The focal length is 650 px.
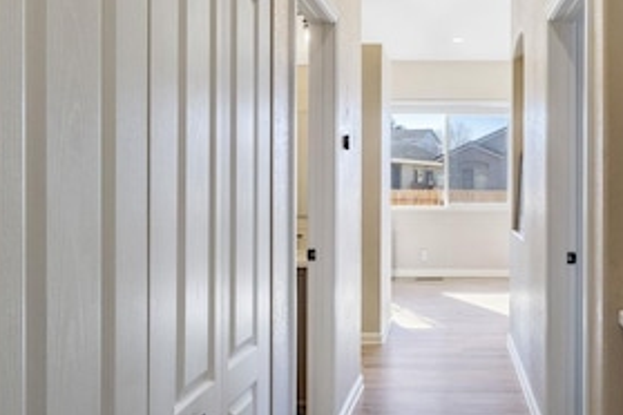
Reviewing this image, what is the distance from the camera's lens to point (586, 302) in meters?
2.08

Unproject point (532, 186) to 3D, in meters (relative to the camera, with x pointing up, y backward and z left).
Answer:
(0.11, -3.36, -1.19)

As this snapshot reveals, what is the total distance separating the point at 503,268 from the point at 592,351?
6704mm

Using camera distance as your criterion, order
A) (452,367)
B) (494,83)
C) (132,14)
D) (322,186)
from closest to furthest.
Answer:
(132,14)
(322,186)
(452,367)
(494,83)

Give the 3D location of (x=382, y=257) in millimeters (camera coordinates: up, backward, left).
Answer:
(-388, -5098, -580)

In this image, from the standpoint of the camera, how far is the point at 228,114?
1.77 m

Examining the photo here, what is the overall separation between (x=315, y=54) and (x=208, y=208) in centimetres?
164

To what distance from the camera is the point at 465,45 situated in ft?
23.4

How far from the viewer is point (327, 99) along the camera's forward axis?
3.10 metres

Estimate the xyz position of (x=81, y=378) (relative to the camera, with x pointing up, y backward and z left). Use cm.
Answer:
(-26, -112, 34)

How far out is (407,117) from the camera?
8630 mm

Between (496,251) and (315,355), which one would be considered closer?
(315,355)

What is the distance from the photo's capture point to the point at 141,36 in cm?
130

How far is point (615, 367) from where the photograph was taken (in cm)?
184

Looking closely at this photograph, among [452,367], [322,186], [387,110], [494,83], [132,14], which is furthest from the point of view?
[494,83]

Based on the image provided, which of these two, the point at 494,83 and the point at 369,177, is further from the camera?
the point at 494,83

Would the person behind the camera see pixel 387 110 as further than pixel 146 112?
Yes

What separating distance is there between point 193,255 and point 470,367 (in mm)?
3239

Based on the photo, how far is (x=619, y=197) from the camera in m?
1.81

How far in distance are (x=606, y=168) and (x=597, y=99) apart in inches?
10.0

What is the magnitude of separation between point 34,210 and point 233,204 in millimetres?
837

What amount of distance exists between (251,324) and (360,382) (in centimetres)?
213

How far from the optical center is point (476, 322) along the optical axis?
564cm
